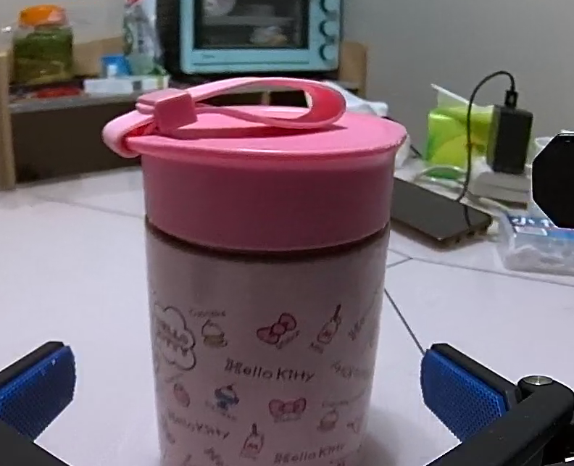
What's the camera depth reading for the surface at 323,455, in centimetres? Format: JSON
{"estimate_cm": 18.4}
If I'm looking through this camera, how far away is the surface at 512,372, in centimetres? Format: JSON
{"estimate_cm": 28.1}
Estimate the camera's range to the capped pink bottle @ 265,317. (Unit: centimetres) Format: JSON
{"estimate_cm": 15.7}
